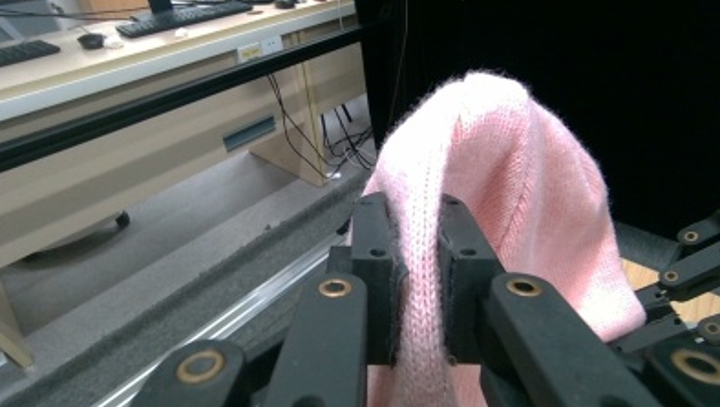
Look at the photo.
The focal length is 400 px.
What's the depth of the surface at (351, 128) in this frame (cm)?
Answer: The surface at (351, 128) sits about 218.3 cm away.
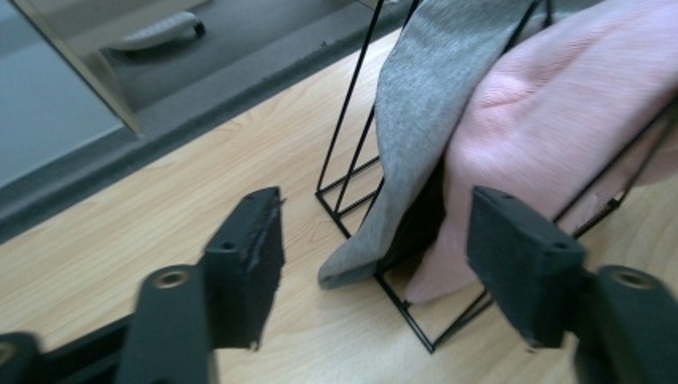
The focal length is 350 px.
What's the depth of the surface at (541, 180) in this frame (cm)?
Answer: The surface at (541, 180) sits about 11.7 cm away.
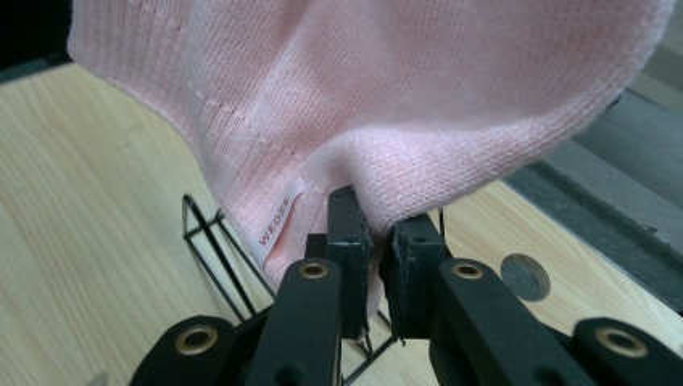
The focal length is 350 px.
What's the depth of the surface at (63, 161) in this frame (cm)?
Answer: The surface at (63, 161) sits about 35.8 cm away.
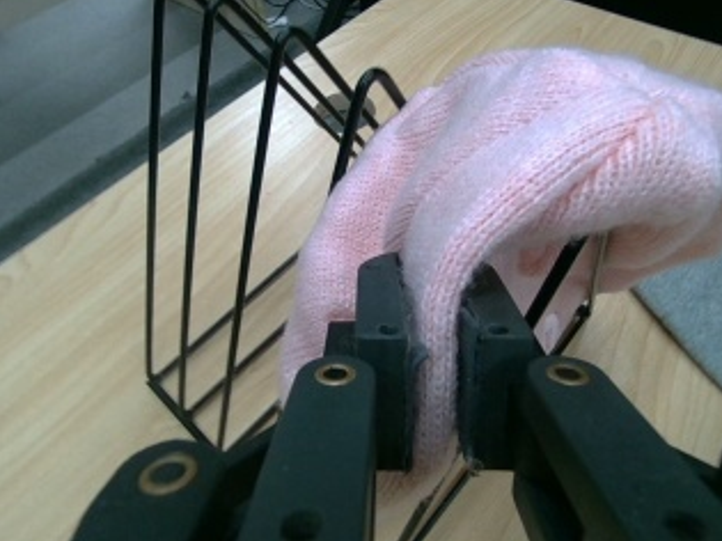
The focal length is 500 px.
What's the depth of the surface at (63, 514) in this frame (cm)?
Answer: The surface at (63, 514) sits about 23.9 cm away.
